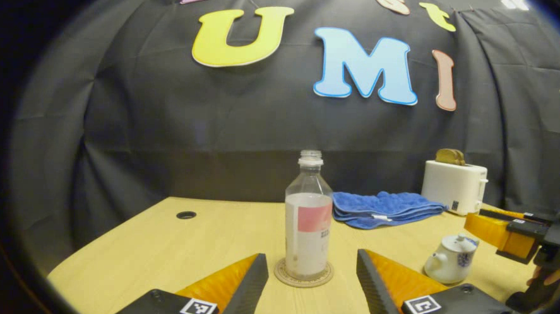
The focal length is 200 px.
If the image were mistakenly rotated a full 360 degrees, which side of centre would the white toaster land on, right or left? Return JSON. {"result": "right"}
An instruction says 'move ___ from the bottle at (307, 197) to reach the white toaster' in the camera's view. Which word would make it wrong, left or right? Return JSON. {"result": "left"}
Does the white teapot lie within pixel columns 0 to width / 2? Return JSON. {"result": "no"}
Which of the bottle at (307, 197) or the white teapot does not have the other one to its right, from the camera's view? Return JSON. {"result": "the white teapot"}
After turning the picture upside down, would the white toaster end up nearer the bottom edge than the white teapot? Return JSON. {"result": "yes"}
